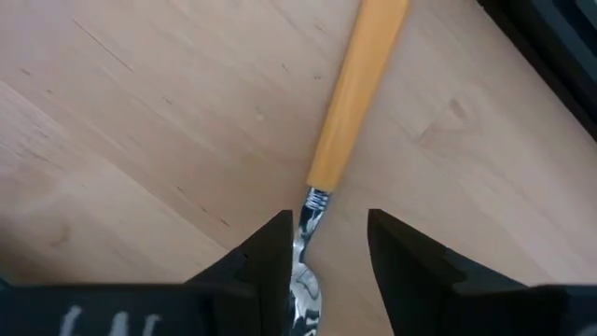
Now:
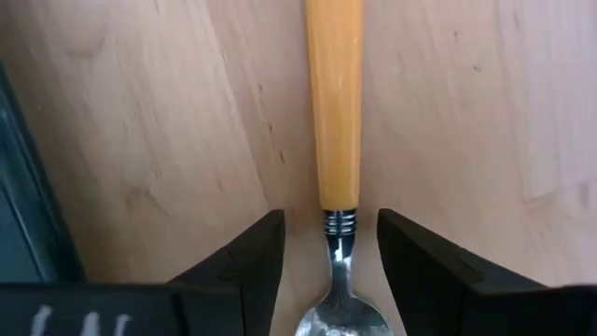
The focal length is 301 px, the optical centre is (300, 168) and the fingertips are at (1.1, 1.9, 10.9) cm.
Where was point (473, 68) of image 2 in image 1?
[314, 78]
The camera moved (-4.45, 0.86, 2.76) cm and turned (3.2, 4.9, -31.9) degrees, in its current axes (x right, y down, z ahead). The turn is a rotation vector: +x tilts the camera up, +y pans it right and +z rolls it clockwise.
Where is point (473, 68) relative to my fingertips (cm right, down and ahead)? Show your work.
In image 1: (314, 78)
Lens distortion: small
Without the rotation = (314, 78) rotated by (-3.2, -4.9, 31.9) degrees = (330, 109)
Shift in x = 330 - 473 = -143 px
Pixels from centre = 330 - 300 = 30 px
Depth = (focal length · move right - pixels from centre · move ahead) / shift = (301 · (-4.45) - 30 · 2.76) / (-143) = (-1339.45 - 82.8) / (-143) = -1422.25 / (-143) = 9.9 cm
Right of the camera = (x - centre x) · depth / focal length = (473 - 300) · 9.9 / 301 = 5.7 cm
Down from the camera = (y - centre y) · depth / focal length = (68 - 168) · 9.9 / 301 = -3.3 cm
Offset = (right, down, depth) - fingertips = (5.7, -3.3, 9.9) - (1.1, 1.9, 10.9) = (4.6, -5.2, -1.0) cm
Would the fingertips close on that exact spot? no
